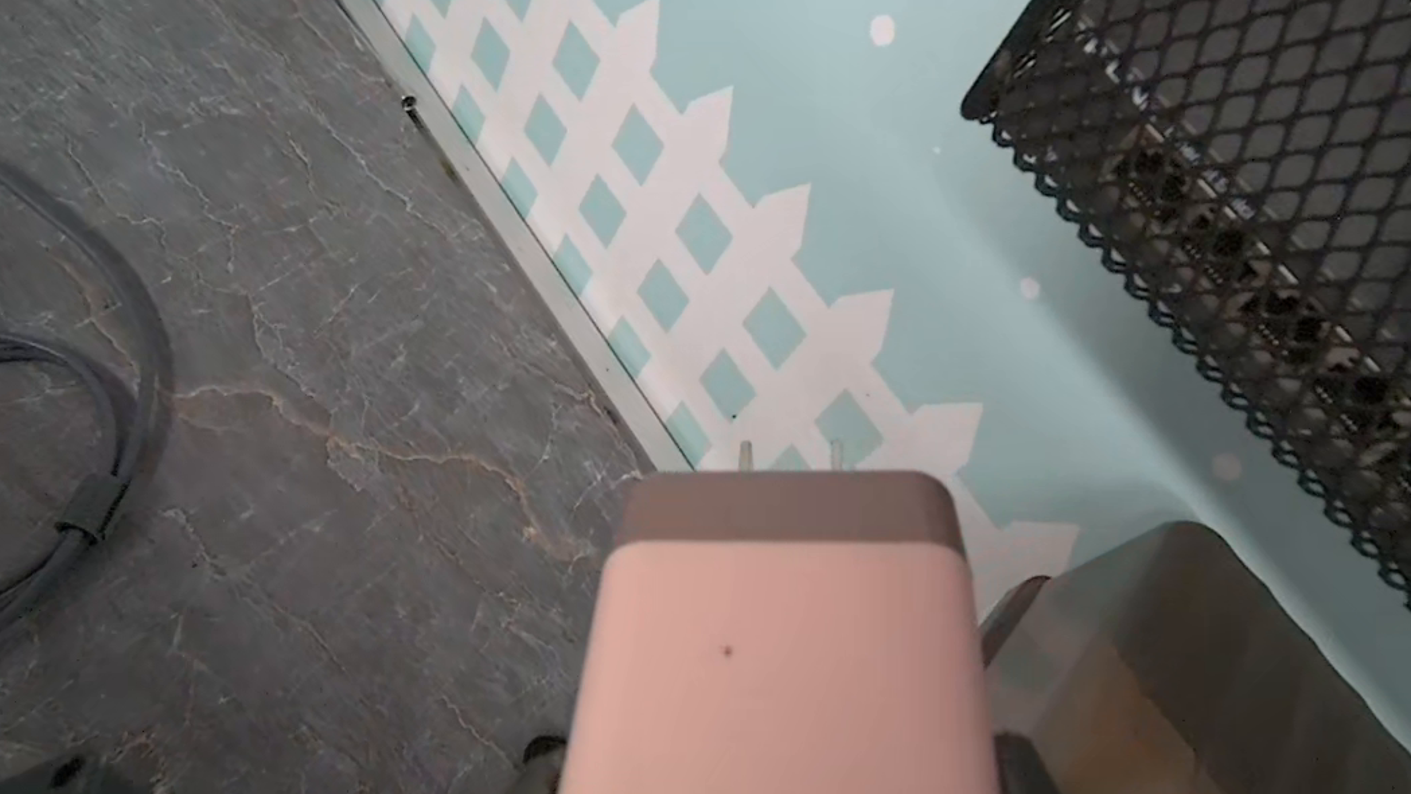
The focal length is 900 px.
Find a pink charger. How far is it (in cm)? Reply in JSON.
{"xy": [782, 724], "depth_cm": 8.4}
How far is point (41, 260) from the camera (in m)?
0.39
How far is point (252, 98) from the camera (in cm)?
49.1
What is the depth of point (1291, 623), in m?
0.30
